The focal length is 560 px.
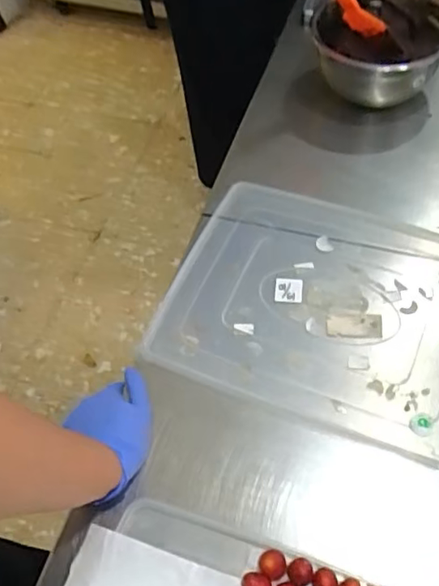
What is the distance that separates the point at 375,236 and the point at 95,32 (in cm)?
172.6

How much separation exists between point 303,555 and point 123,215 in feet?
4.360

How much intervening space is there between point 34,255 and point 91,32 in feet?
2.943

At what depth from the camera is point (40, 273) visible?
163.8 cm

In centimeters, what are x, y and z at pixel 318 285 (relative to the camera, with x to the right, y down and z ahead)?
(11.6, -0.8, 65.7)

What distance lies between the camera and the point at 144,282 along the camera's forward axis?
62.78 inches

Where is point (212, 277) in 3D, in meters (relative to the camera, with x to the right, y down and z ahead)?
(-0.008, -0.018, 0.674)

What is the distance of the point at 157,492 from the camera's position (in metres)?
0.544

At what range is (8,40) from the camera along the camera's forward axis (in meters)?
2.068

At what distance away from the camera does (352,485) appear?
541 mm

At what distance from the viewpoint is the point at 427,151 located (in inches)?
30.14

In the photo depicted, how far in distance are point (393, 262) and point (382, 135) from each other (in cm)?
22.7

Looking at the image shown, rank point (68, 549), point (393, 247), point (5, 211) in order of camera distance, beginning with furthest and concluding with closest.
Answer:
point (5, 211), point (393, 247), point (68, 549)

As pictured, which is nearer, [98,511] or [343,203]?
[98,511]

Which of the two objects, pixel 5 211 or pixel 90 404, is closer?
pixel 90 404

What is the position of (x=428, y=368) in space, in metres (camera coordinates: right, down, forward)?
(0.223, 0.080, 0.589)

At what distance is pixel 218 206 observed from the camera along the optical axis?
2.399 ft

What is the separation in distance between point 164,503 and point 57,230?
128.1 cm

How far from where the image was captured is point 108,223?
5.490ft

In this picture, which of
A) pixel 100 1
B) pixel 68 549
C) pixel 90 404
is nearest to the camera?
pixel 68 549

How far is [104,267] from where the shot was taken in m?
1.611

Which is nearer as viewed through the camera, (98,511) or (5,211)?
(98,511)

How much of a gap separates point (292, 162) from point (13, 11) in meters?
1.801
